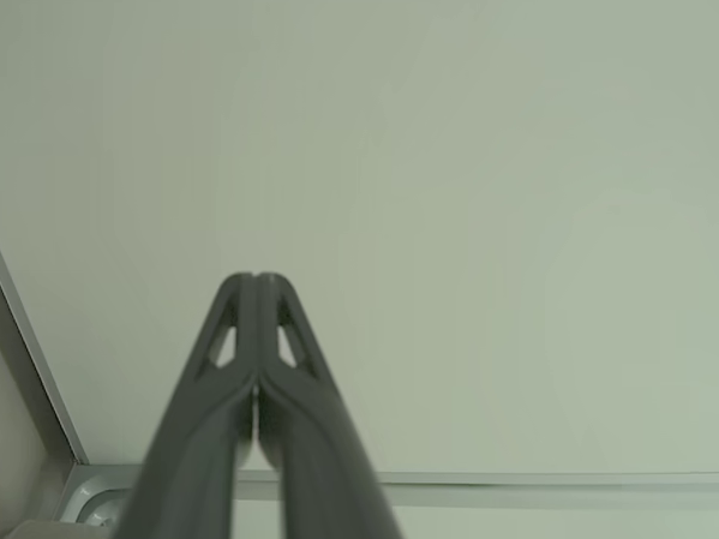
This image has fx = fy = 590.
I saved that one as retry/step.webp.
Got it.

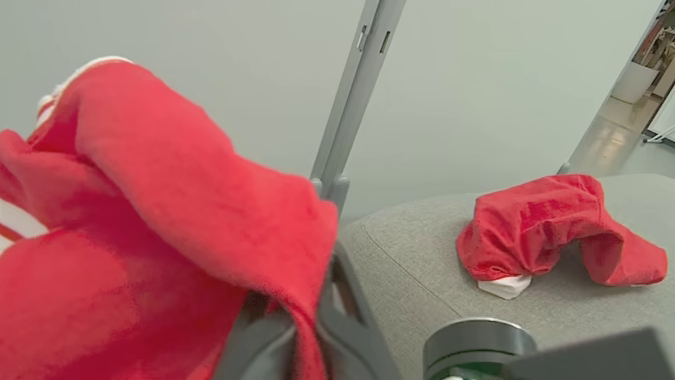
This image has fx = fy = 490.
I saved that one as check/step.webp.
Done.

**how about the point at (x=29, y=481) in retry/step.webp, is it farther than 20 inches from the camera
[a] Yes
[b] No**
[a]

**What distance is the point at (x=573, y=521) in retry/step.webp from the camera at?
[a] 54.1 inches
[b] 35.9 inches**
[b]

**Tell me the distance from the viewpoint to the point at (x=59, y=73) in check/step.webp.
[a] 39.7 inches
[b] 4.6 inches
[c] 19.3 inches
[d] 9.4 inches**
[c]

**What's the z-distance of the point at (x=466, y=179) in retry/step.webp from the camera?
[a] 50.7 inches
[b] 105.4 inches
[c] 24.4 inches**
[c]

